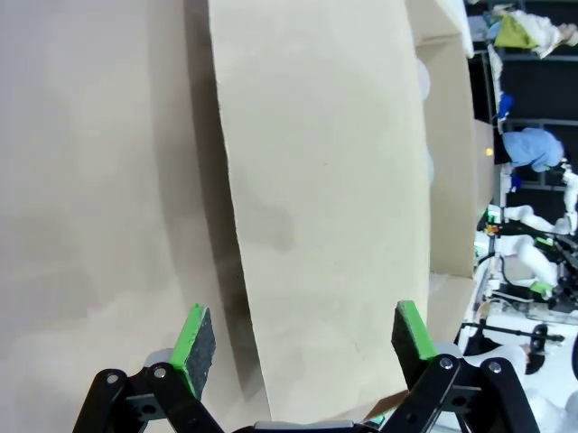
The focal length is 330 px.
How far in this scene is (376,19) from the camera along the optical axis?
6.97 inches

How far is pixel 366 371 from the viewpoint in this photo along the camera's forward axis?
220 mm

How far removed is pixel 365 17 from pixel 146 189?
16.8 cm

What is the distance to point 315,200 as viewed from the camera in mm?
187

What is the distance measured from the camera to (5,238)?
0.356 ft

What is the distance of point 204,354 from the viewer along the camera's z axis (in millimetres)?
124

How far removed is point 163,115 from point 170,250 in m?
0.077

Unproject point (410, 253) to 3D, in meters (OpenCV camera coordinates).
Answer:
(0.082, 0.022, 0.211)

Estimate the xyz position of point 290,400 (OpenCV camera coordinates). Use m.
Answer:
(0.001, 0.127, 0.208)

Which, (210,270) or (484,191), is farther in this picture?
(484,191)

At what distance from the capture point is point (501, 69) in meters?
3.250

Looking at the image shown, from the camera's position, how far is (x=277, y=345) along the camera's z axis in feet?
0.649

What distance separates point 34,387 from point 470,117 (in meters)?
0.517

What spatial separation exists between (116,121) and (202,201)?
71mm

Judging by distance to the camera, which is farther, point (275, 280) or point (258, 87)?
point (275, 280)

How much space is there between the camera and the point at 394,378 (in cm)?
22.9

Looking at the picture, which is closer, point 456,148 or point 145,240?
point 145,240

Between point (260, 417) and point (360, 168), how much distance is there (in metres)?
0.217

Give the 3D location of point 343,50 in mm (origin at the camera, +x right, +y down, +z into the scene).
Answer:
(33, -102, 175)

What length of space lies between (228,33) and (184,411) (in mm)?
175

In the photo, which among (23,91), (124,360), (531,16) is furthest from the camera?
(531,16)

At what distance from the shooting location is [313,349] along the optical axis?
205 millimetres

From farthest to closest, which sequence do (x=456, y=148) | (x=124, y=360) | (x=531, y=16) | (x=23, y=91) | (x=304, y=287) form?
(x=531, y=16) → (x=456, y=148) → (x=304, y=287) → (x=124, y=360) → (x=23, y=91)
